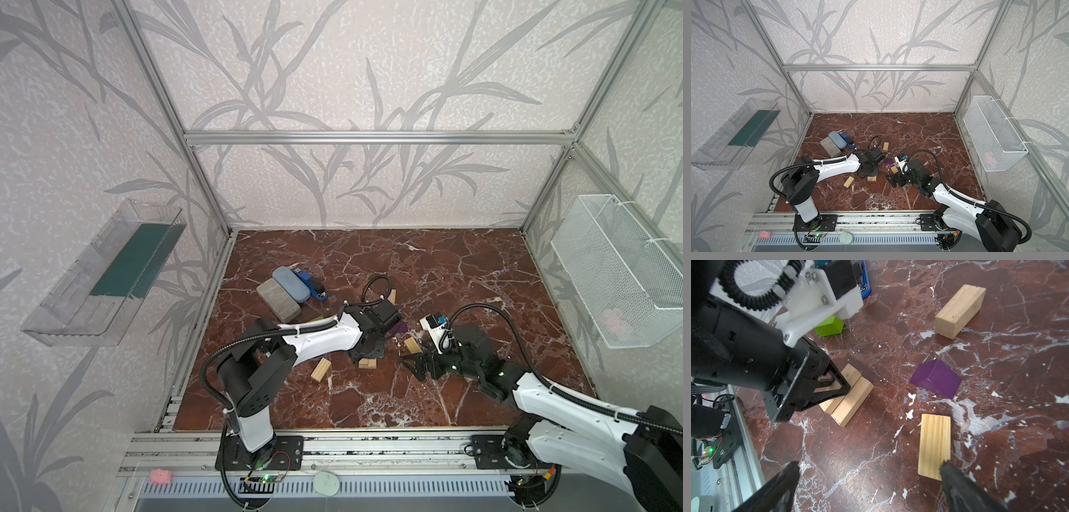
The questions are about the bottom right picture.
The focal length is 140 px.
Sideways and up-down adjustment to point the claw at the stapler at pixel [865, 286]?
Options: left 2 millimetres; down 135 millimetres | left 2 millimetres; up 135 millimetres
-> left 2 millimetres; up 135 millimetres
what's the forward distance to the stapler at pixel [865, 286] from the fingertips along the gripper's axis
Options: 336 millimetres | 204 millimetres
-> 336 millimetres
